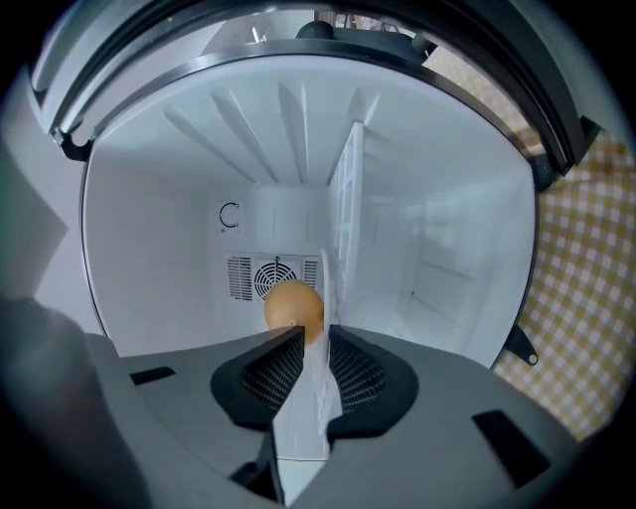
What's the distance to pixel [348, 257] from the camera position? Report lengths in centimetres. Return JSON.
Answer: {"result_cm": 11.0}
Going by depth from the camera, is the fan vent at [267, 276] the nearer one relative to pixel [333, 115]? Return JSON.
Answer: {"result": false}
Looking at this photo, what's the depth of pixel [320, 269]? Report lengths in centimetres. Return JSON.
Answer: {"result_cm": 27.0}
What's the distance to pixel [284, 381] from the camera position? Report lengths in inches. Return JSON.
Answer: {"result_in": 3.2}
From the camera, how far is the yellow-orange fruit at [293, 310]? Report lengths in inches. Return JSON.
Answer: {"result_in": 4.9}
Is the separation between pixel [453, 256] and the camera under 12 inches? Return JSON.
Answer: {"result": true}
